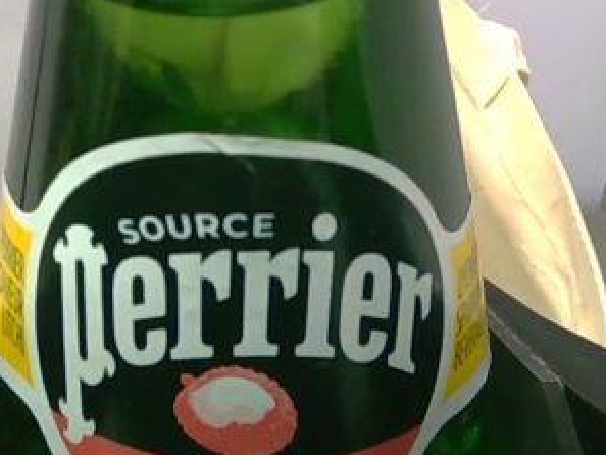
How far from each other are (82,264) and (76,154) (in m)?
0.01

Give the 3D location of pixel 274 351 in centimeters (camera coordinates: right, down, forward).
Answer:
(-0.3, 1.1, 7.3)

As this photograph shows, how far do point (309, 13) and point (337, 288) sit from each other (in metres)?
0.03

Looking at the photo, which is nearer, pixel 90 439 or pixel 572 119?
pixel 90 439

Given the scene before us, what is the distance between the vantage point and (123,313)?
0.235 ft

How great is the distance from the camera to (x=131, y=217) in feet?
0.23

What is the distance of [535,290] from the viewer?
315 millimetres

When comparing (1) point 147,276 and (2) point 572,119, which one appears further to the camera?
(2) point 572,119

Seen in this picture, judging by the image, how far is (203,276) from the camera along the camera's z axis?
0.07m

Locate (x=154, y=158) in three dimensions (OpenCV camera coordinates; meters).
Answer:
(-0.013, -0.006, 0.069)

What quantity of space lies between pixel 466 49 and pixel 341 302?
1.040 ft

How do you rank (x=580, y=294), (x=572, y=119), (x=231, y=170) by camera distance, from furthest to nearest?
(x=572, y=119) > (x=580, y=294) > (x=231, y=170)

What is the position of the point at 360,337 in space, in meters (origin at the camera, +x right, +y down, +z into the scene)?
(0.005, 0.010, 0.075)

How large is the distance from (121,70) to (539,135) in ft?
0.88

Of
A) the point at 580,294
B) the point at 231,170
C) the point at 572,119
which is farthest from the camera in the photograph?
the point at 572,119

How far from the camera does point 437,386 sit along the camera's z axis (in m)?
0.09

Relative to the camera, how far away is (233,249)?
70 mm

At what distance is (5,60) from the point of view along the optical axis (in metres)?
0.47

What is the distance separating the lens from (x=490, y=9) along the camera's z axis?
1.824 ft

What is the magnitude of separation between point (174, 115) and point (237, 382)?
0.03m

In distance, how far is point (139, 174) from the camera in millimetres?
70

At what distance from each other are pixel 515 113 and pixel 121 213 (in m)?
0.28

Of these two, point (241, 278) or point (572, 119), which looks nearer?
point (241, 278)
